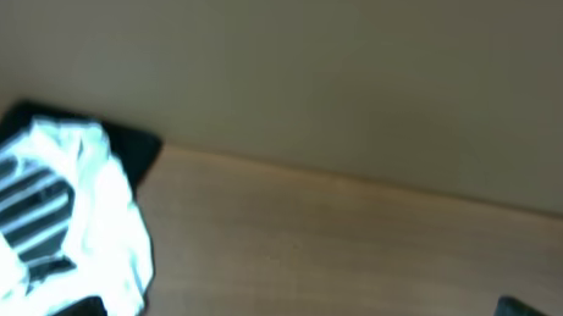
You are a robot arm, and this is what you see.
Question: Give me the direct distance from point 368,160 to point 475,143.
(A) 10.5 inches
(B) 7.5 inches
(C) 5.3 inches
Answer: (C) 5.3 inches

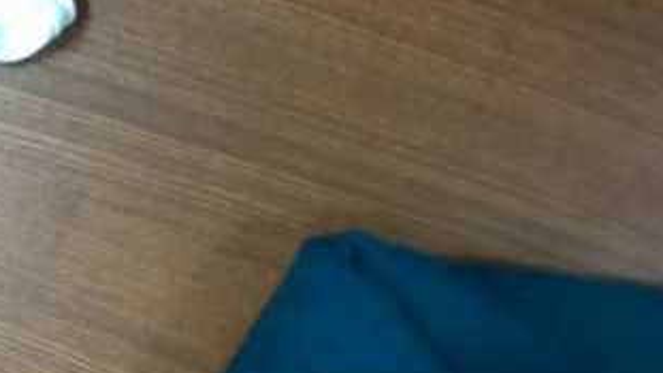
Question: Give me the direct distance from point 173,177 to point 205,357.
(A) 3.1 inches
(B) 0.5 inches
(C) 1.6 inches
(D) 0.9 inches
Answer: (A) 3.1 inches

